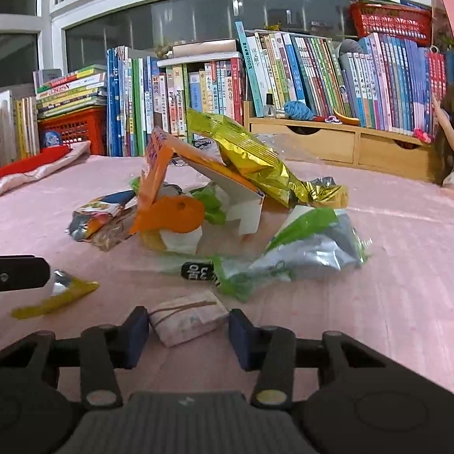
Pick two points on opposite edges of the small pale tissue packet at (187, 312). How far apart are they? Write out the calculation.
True size ≈ 2.3 cm
Edges: (182, 297), (197, 338)
Size in pixels = √((197 - 182)² + (338 - 297)²) = 44 px
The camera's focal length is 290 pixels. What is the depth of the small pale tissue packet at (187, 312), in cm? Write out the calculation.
Distance = focal length · true size / size in pixels = 290 · 2.3 / 44 = 15.2 cm
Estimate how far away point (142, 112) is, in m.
0.67
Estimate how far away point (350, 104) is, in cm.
52.0
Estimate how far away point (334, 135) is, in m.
0.53
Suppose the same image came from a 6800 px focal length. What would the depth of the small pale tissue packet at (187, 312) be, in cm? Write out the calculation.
Distance = focal length · true size / size in pixels = 6800 · 2.3 / 44 = 355.5 cm
